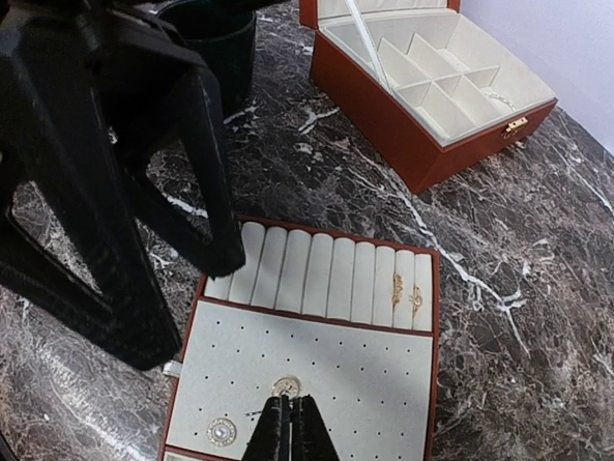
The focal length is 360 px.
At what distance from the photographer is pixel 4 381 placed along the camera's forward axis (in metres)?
0.169

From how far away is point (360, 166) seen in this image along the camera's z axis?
0.979 ft

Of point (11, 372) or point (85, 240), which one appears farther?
point (11, 372)

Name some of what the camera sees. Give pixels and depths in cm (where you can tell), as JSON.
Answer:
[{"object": "dark green cup", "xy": [221, 44], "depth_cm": 23.7}, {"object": "round pale stud", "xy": [286, 389]}, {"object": "red-brown box", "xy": [381, 117], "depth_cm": 28.3}]

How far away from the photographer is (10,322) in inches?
7.45

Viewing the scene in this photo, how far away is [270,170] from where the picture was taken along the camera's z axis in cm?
28.3

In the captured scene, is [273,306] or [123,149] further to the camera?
[273,306]

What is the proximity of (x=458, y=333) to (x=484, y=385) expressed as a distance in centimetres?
4.5

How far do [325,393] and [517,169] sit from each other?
0.303m

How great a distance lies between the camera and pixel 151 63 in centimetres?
9.6

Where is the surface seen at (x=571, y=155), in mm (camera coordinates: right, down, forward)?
(344, -96, 368)

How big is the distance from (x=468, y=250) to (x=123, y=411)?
28.0 centimetres

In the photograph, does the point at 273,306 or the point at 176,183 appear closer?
the point at 273,306

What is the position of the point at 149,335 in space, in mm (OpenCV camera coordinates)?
(-38, 25, 78)

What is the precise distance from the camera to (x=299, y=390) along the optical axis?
0.184m

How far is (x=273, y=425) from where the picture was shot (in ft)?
0.248

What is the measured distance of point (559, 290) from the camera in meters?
0.268

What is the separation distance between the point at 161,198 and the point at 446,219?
0.767ft
